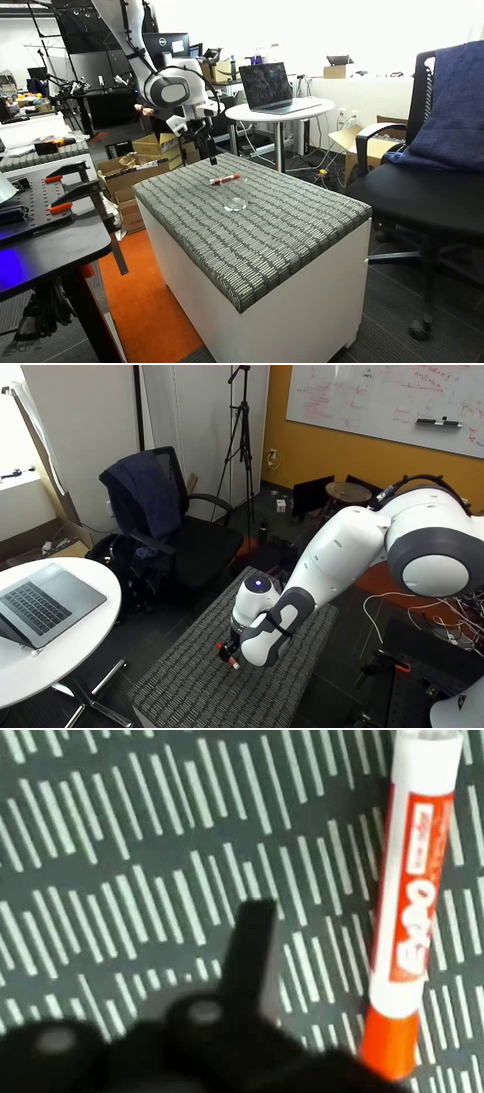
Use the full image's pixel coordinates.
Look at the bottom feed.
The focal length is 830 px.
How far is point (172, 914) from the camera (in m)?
0.26
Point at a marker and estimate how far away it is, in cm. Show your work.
Position in the image: (417, 902)
Endpoints: (379, 898), (435, 905)
Size in the image = √((435 - 379)² + (905 - 898)²) = 56 px
True size ≈ 1.6 cm
Depth = focal length · true size / size in the image = 830 · 1.6 / 56 = 23.7 cm
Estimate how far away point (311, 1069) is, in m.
0.10
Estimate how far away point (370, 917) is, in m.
0.26
